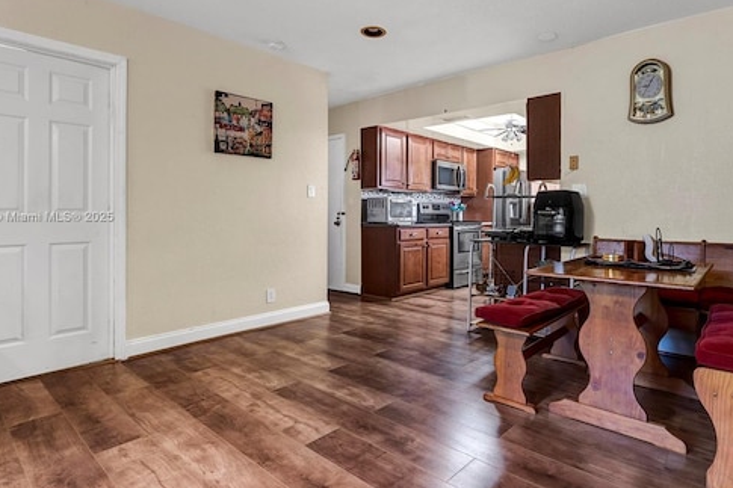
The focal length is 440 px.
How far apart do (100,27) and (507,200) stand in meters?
3.70

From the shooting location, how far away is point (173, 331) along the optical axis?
3.52m

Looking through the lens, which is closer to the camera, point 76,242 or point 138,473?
point 138,473

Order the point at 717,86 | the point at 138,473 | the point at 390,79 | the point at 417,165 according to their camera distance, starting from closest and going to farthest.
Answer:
1. the point at 138,473
2. the point at 717,86
3. the point at 390,79
4. the point at 417,165

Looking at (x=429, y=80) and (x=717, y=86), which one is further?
(x=429, y=80)

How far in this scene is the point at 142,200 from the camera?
130 inches

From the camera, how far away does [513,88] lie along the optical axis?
4.04m

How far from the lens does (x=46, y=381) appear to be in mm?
2900

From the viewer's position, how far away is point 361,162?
5390 mm

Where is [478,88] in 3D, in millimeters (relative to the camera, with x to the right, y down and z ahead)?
(1145, -1585, 4312)

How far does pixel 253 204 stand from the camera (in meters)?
3.94

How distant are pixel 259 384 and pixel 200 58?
2.53 m

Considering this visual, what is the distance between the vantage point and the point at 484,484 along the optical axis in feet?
5.51

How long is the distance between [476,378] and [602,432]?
2.65 feet

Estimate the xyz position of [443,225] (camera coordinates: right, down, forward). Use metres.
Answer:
(1.04, -0.25, 5.78)

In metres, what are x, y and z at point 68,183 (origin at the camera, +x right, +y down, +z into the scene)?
(-1.92, -0.40, 3.03)

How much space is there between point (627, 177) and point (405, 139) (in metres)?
2.79

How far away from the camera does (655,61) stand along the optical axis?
3102mm

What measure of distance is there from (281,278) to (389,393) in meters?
1.97

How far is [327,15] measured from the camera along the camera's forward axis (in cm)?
315

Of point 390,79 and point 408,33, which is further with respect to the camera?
point 390,79

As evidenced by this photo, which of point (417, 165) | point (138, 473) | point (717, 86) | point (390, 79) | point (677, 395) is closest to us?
point (138, 473)

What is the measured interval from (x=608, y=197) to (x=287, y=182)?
2.82 metres
